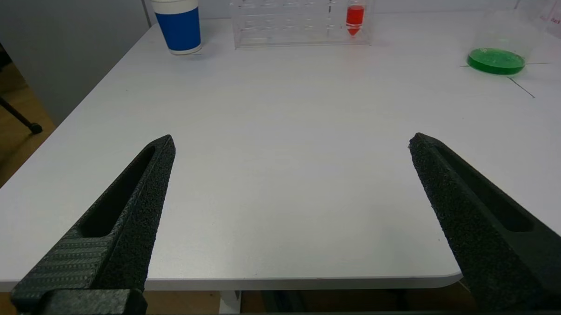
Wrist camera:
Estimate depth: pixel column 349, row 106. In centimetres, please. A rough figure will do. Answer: 38 centimetres.
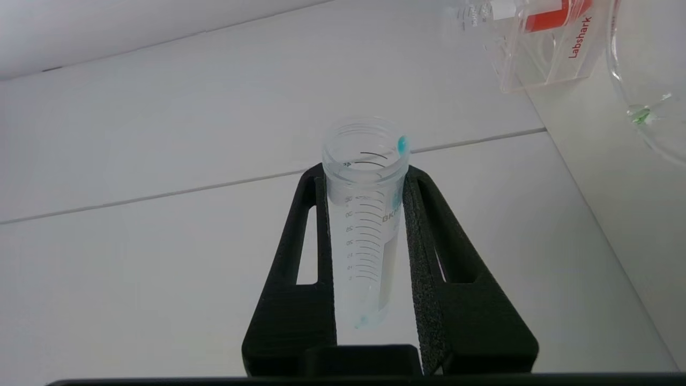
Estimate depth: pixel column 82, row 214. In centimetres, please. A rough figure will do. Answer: 49 centimetres.
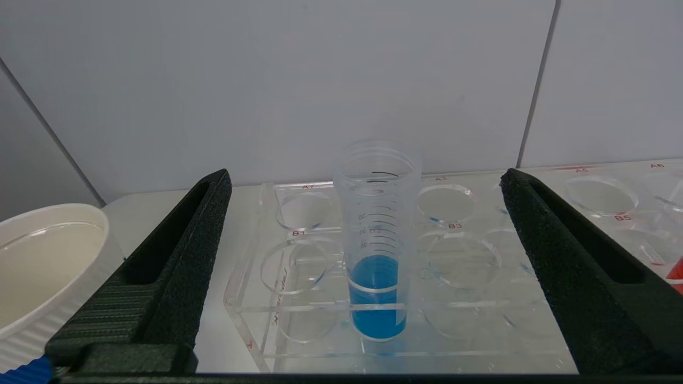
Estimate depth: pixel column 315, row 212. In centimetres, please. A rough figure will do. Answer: 28 centimetres.
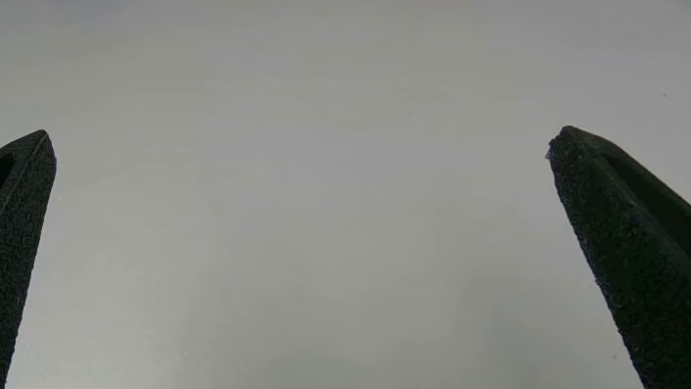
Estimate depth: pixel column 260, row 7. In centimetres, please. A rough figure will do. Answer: 44 centimetres.
